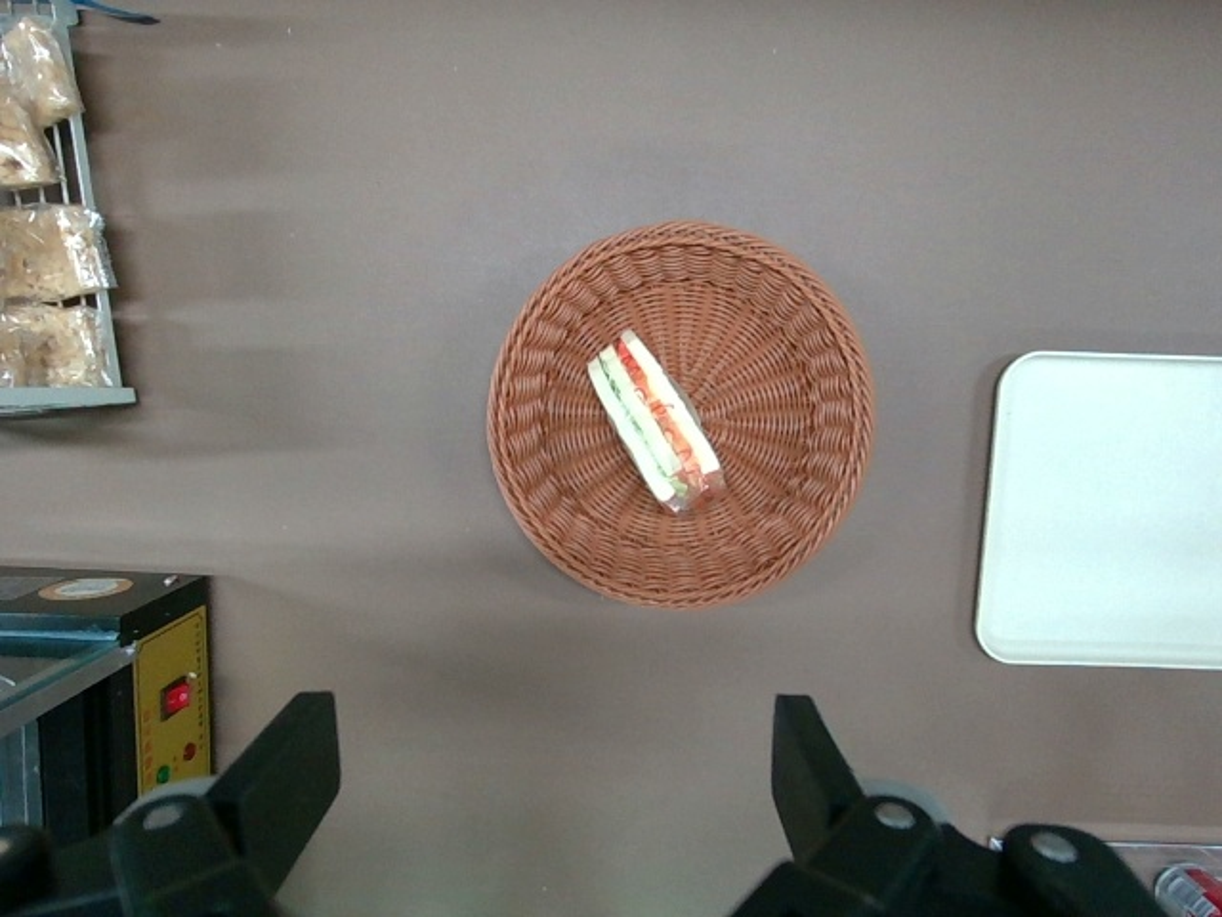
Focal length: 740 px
The basket has a width of 0.294 m.
Of the basket and the sandwich, the more distant from the viewpoint is the basket.
